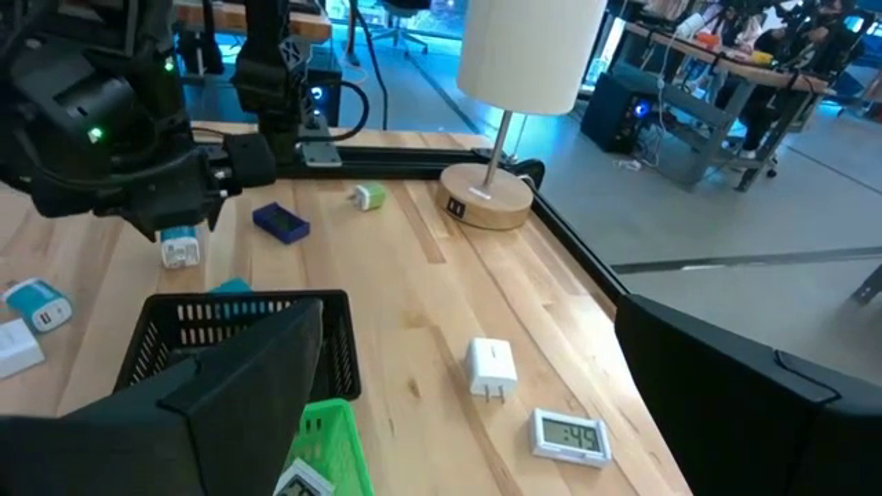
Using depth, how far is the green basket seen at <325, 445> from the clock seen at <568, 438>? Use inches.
~7.5 inches
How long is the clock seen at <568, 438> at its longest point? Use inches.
~2.6 inches
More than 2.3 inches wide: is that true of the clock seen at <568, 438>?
no
